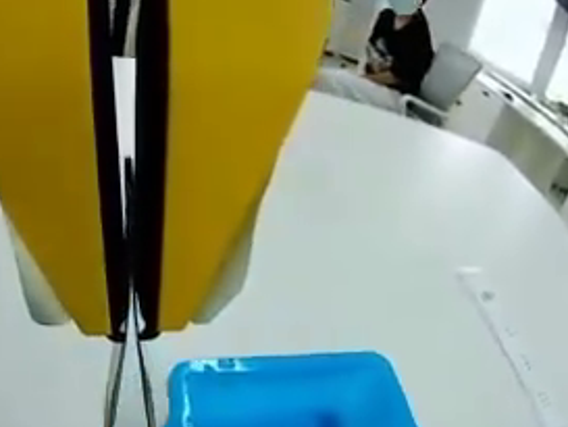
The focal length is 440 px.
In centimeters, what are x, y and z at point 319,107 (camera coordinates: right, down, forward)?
(6.4, -17.1, 70.6)

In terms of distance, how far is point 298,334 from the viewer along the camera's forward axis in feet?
0.949

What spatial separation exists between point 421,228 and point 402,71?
6.170 feet

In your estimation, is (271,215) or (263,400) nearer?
(263,400)

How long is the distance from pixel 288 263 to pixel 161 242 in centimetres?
29.9

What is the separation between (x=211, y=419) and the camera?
0.658 feet

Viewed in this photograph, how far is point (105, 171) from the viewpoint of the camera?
47mm

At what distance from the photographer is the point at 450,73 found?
2044 mm

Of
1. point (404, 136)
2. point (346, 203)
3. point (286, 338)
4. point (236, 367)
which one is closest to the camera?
point (236, 367)

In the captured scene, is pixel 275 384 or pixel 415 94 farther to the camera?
pixel 415 94

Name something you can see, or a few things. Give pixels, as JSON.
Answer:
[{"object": "tweezers", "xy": [113, 392]}]

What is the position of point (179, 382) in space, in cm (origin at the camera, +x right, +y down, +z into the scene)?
(-4.0, 6.9, 16.7)

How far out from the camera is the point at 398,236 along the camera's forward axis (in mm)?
454

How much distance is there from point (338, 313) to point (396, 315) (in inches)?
2.34

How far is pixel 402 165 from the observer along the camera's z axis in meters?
0.633

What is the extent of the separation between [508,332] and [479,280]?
0.234 ft

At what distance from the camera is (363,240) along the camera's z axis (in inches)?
16.51

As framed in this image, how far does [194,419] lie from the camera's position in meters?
0.195
